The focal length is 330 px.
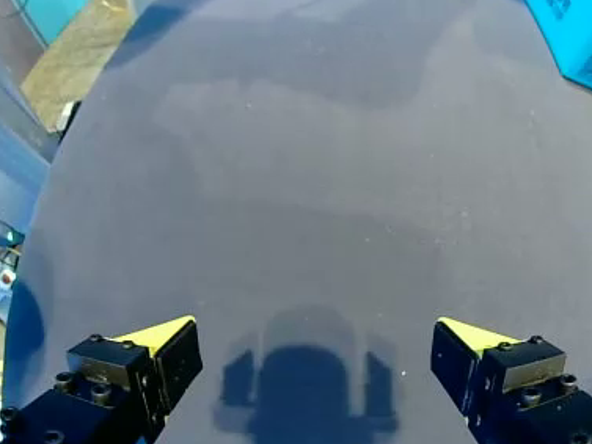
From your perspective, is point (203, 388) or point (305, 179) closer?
point (203, 388)

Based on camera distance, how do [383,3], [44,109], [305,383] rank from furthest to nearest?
[44,109] → [383,3] → [305,383]

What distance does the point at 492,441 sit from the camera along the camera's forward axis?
0.061 meters

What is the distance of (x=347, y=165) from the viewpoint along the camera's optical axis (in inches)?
11.37

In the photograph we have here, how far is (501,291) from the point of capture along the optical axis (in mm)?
241

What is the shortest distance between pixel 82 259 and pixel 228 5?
377 mm

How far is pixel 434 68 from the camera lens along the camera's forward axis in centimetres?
32.7

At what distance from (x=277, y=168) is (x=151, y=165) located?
0.416ft

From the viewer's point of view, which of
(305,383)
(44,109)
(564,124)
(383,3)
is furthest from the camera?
(44,109)

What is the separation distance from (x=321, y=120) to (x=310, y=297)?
167mm

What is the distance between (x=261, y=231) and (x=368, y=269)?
9.2 centimetres

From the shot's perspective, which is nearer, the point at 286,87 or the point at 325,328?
the point at 325,328

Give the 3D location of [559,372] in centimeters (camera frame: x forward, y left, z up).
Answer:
(6.2, -7.1, -4.3)

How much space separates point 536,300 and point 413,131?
201 mm

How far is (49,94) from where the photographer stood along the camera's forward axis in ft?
4.650

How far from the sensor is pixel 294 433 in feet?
0.707

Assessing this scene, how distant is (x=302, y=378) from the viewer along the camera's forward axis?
9.07 inches

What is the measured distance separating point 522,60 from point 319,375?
1.496ft

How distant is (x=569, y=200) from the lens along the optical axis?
26.3cm

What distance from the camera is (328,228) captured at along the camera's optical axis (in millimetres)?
270

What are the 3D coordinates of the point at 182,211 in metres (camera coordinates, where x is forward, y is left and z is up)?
(0.282, 0.101, 0.009)

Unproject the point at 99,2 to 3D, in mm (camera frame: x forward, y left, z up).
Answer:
(1733, 1510, 1598)

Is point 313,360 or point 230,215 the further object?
point 230,215
